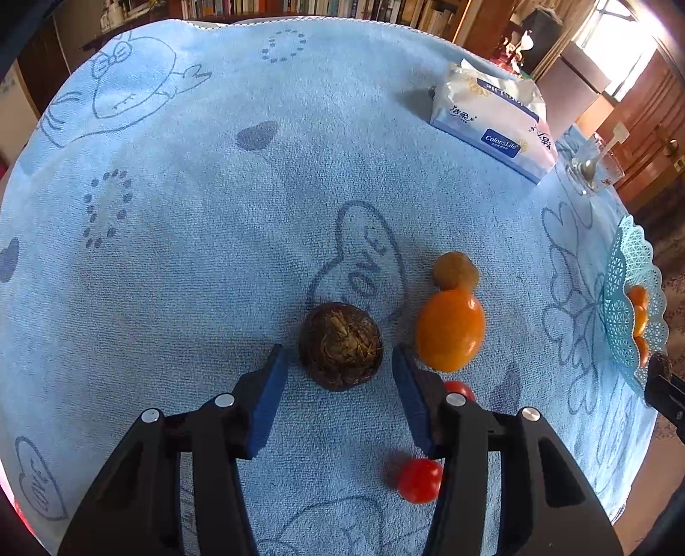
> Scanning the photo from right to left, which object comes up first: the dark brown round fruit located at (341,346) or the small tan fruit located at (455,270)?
the small tan fruit
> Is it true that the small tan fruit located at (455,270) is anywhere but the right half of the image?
no
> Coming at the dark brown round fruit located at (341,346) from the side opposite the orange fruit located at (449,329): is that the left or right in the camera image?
left
